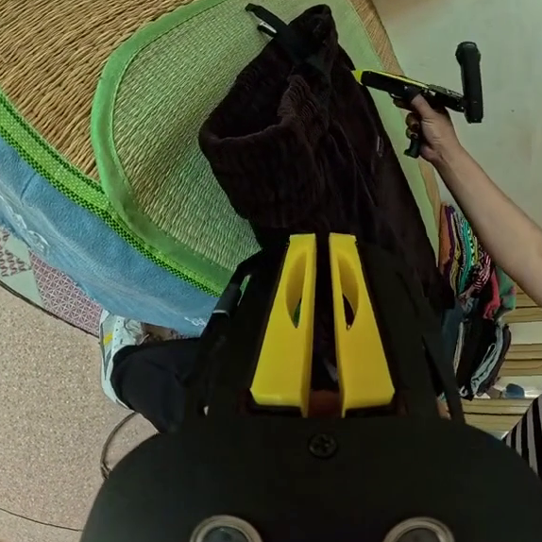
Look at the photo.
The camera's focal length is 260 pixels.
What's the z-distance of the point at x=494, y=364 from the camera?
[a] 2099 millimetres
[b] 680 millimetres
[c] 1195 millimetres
c
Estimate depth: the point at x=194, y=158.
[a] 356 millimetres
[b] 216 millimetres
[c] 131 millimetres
b
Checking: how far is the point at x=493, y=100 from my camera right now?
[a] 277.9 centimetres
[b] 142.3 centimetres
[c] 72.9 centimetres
c
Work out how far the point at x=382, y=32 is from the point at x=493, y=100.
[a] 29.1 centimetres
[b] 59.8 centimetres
b
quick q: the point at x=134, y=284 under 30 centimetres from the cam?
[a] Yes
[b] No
a
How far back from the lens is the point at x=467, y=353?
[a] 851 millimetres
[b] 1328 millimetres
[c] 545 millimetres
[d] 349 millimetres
b
